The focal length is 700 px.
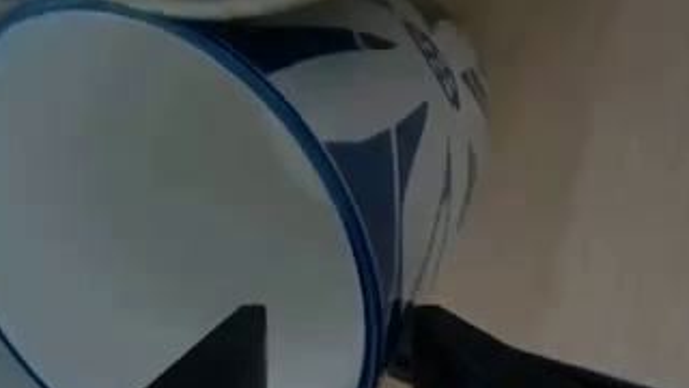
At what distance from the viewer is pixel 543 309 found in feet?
0.668

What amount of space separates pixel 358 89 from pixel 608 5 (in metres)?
0.088

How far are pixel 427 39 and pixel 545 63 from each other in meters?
0.043

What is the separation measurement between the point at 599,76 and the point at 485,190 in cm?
4.2

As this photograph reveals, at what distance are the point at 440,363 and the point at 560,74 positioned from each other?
10.7 cm

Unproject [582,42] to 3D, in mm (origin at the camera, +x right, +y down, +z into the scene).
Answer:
(56, -36, 173)

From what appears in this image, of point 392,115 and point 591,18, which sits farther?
point 591,18

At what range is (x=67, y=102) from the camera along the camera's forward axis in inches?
4.52

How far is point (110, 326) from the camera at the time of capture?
0.430 feet

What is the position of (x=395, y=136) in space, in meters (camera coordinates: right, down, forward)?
(0.008, -0.009, 0.113)

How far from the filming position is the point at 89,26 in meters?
0.106

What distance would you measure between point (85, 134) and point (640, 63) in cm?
12.6

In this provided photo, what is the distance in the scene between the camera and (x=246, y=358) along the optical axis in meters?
0.084

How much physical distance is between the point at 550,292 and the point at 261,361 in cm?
13.0

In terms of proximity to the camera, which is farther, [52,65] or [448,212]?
[448,212]

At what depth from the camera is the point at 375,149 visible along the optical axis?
0.345ft

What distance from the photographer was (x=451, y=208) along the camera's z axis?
142mm

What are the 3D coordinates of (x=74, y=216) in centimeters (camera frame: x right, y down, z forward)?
(-5.1, 0.4, 12.7)

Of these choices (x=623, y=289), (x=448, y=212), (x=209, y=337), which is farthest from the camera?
(x=623, y=289)

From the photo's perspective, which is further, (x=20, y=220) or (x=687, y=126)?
(x=687, y=126)

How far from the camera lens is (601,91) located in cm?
17.5

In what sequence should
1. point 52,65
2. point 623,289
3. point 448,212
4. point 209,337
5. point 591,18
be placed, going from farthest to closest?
point 623,289 → point 591,18 → point 448,212 → point 52,65 → point 209,337

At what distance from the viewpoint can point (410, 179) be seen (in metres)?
0.115
